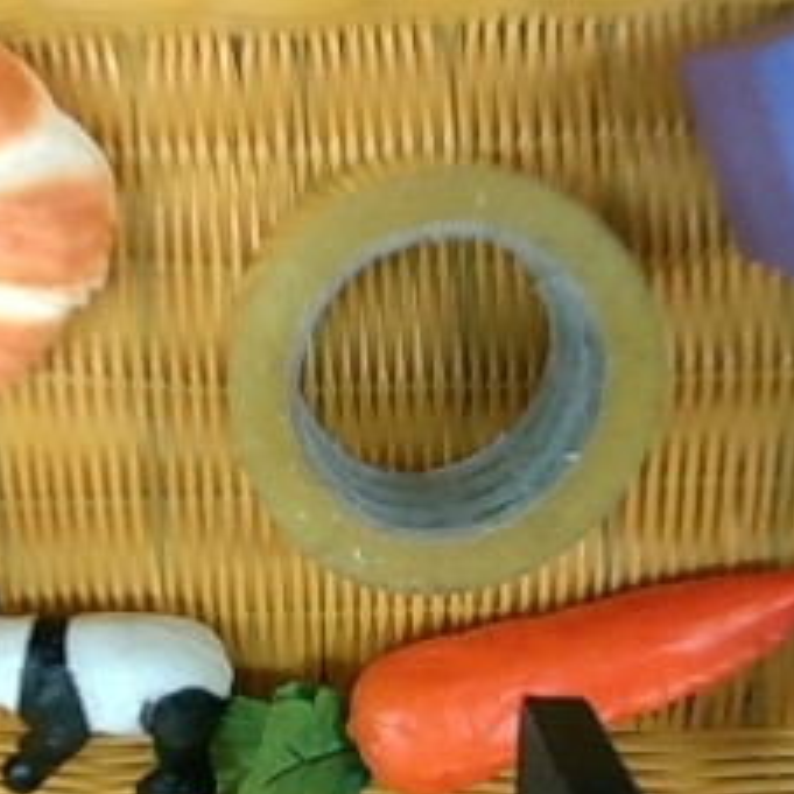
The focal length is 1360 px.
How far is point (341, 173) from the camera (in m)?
0.386
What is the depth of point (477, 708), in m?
0.379
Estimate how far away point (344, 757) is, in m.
0.388
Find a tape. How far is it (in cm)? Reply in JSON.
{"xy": [466, 526], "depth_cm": 35.7}
